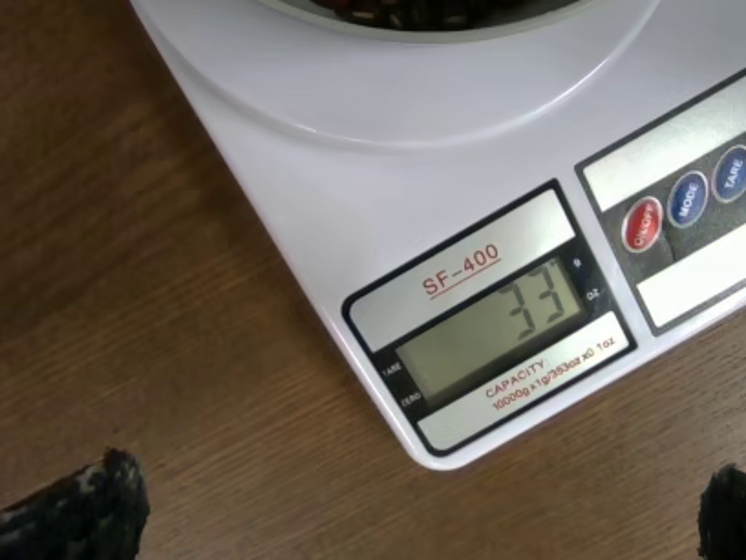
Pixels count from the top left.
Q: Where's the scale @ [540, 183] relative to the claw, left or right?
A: Right, no doubt.
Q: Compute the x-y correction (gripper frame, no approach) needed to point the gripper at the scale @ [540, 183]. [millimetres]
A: It's 29 mm right and 27 mm up in the gripper's frame.
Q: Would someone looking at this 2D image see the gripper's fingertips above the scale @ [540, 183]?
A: No.
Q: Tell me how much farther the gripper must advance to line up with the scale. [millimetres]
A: Around 85 mm forward.
